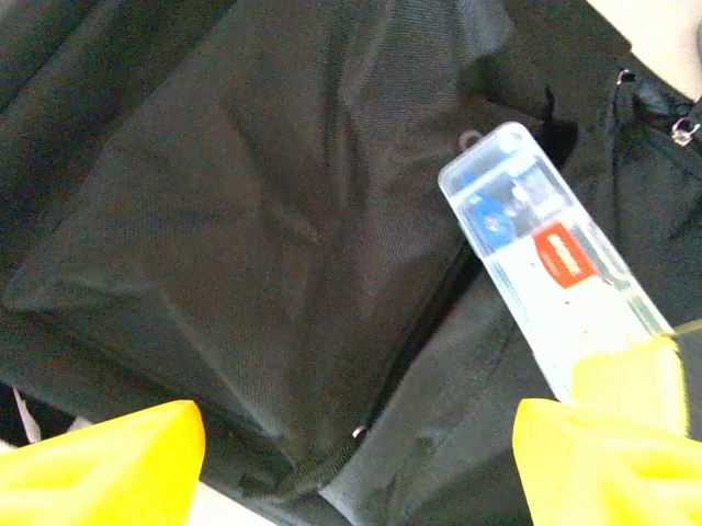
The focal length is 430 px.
Is point [604, 439] at less than 100 millimeters from the camera? (yes/no)

Yes.

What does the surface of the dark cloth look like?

It is a woven black fabric with fine ridges and plenty of creases.

I want the depth gap: how far behind point [658, 491] is point [265, 498] in millimetres?

Point [265, 498] is farther by 108 millimeters.

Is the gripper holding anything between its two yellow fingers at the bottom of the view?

No, there is nothing between them.

depth from camera for the black fabric @ [252, 219]
Report lengths in millimetres.

164 millimeters.

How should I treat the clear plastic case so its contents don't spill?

Keep its lid closed and upright.

